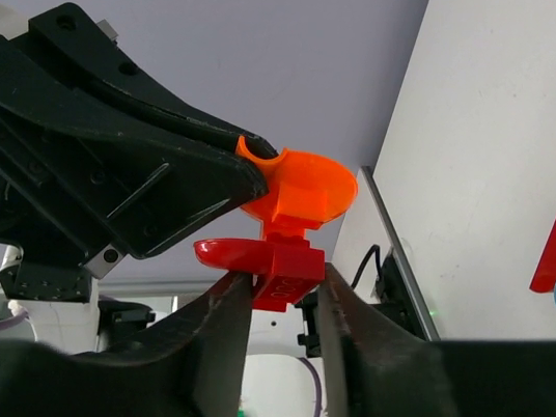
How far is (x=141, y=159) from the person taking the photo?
0.495 ft

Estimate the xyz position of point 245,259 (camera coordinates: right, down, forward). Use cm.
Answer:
(-1.0, 1.6, 12.7)

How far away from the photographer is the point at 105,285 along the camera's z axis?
848 millimetres

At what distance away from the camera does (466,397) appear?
0.030 meters

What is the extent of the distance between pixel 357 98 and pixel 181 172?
54.7 cm

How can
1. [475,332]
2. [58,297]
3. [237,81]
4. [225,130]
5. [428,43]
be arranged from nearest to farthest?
[225,130] → [58,297] → [475,332] → [428,43] → [237,81]

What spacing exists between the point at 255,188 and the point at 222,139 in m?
0.020

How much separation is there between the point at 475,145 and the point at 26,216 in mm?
393

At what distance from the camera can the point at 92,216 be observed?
0.171 meters

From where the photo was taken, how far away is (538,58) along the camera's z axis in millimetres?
322

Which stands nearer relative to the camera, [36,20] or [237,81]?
[36,20]

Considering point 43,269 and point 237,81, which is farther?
point 237,81

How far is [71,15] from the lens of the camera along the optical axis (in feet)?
0.560

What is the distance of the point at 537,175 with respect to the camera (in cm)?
32.2

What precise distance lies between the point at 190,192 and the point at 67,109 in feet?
0.174

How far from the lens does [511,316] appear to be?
0.348 m

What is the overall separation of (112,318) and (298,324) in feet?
0.750

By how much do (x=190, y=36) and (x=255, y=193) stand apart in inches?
19.81

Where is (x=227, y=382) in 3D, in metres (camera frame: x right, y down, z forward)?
(-0.012, 0.040, 0.093)

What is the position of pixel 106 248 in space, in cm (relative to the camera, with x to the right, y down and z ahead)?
(-7.5, 1.7, 18.1)

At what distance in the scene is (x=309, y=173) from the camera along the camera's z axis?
0.127 m

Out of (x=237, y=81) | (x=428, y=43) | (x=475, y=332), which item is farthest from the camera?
(x=237, y=81)

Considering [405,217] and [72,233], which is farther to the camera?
[405,217]
